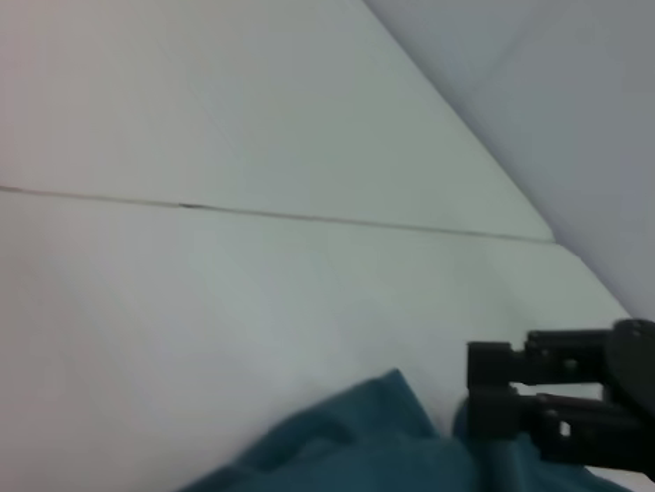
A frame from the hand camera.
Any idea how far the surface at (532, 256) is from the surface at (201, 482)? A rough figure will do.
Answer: Just about 0.48 meters.
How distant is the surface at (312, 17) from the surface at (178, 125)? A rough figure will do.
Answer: I get 0.35 meters.
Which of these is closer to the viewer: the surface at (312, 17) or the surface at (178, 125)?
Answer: It looks like the surface at (178, 125) is nearer.
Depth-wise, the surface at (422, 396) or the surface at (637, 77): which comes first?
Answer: The surface at (422, 396) is the nearer one.
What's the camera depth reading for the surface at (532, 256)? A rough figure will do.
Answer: 0.72 meters, roughly.
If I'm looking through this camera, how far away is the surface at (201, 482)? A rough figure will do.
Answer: 0.30 meters.
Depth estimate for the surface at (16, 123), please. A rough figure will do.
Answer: Depth: 0.40 meters.
